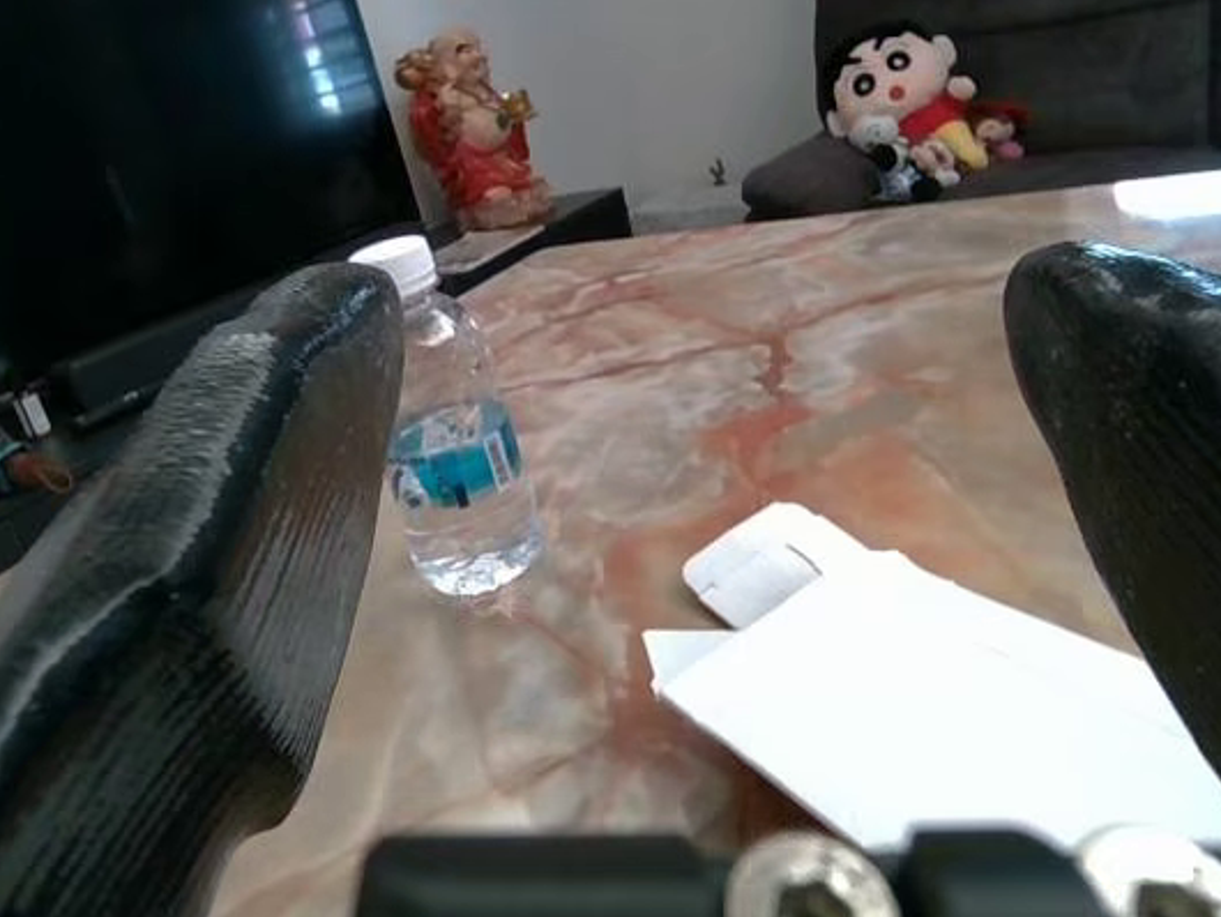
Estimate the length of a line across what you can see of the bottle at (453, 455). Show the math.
Physical span ≈ 13.4 cm
Edges: (400, 239), (487, 589)
Span in pixels = √((487 - 400)² + (589 - 239)²) = 361 px
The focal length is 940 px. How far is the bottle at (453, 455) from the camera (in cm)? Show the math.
Depth = focal length × physical span / span in pixels = 940 × 13.4 / 361 = 34.9 cm
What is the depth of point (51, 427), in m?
1.275
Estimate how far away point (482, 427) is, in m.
0.334
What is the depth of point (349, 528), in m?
0.080
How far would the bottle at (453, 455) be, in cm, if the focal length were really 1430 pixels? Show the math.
Depth = focal length × physical span / span in pixels = 1430 × 13.4 / 361 = 53.1 cm
